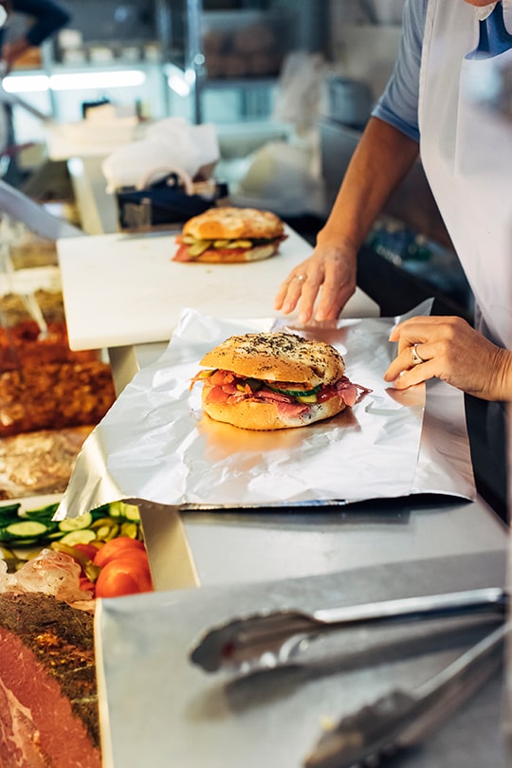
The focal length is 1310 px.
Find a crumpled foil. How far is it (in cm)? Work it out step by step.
Location: (279, 459)
Opposite edges: (82, 448), (464, 425)
Span in pixels = sqrt((464 - 82)^2 + (448 - 425)^2) = 383 px
Actual span: about 31.5 cm
Distance from the camera = focal length * actual span / span in pixels = 1310 * 31.5 / 383 = 107.7 cm
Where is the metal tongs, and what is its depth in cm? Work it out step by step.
Location: (306, 627)
Opposite edges: (190, 655), (502, 593)
Span in pixels = sqrt((502 - 190)^2 + (655 - 593)^2) = 318 px
Actual span: about 19.3 cm
Distance from the camera = focal length * actual span / span in pixels = 1310 * 19.3 / 318 = 79.5 cm
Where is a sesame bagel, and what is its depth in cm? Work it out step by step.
Location: (278, 358)
Opposite edges: (208, 353), (344, 364)
Span in pixels = sqrt((344 - 208)^2 + (364 - 353)^2) = 136 px
Actual span: about 12.1 cm
Distance from the camera = focal length * actual span / span in pixels = 1310 * 12.1 / 136 = 116.6 cm
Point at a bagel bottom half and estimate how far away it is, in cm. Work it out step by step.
Location: (270, 413)
Opposite edges: (204, 411), (344, 408)
Span in pixels = sqrt((344 - 204)^2 + (411 - 408)^2) = 140 px
Actual span: about 12.0 cm
Distance from the camera = focal length * actual span / span in pixels = 1310 * 12.0 / 140 = 112.3 cm
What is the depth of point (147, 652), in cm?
81.2
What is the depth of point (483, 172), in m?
1.29
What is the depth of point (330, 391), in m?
1.15
